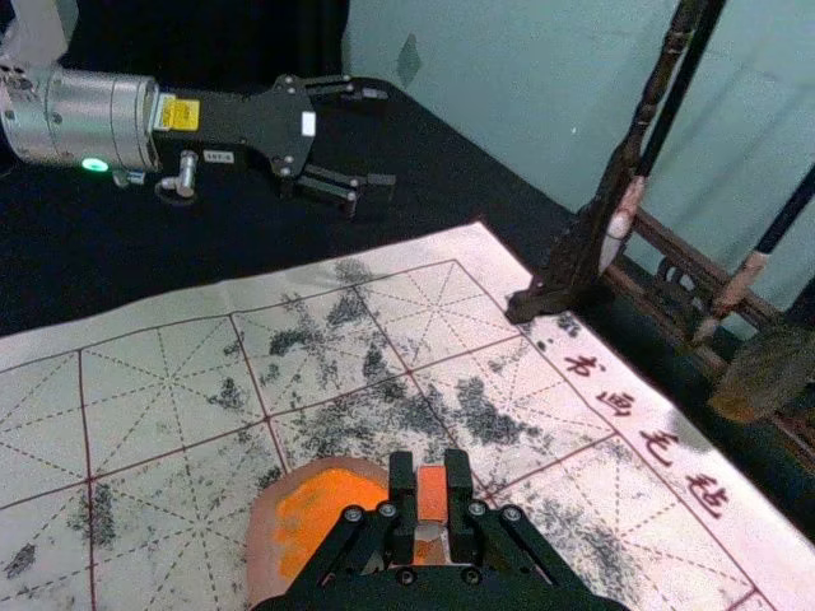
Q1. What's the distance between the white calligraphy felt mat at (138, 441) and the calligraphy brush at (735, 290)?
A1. 33.9 cm.

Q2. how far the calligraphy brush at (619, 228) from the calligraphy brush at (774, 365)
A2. 12.4 cm.

